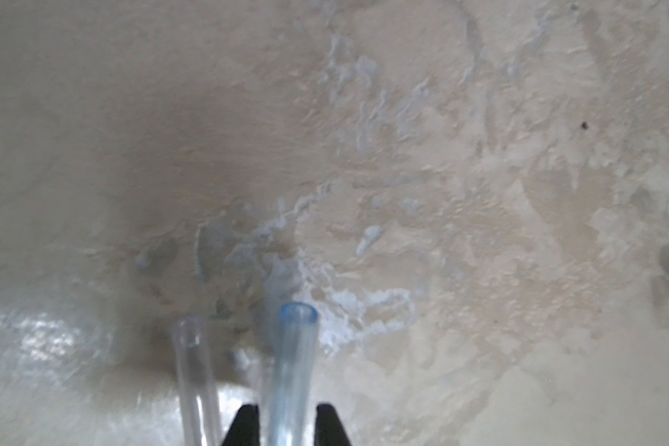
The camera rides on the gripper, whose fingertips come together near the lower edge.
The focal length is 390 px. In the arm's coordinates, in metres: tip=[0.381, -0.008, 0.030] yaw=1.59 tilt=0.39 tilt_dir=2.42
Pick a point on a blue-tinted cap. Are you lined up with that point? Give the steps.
Blue-tinted cap: at (292, 367)
Where the gripper would land: (280, 394)
Offset right in the picture: about 0.003 m
Offset up in the picture: about 0.008 m
Picture right, in the arm's axes = (cos(yaw), sin(yaw)) = (cos(1.59), sin(1.59)) = (-0.019, 1.000)
Picture up, in the arm's axes = (-sin(yaw), cos(yaw)) = (-1.000, -0.019)
Move = offset right * picture right + offset up * picture up = 0.003 * (-0.019, 1.000) + 0.008 * (-1.000, -0.019) = (-0.008, 0.003) m
Goal = tip + move = (0.381, -0.008) + (-0.008, 0.003) = (0.373, -0.005) m
Length of the move = sqrt((-0.008)^2 + 0.003^2) = 0.009 m
Lined up (within 0.02 m)? 0.009 < 0.02, so yes
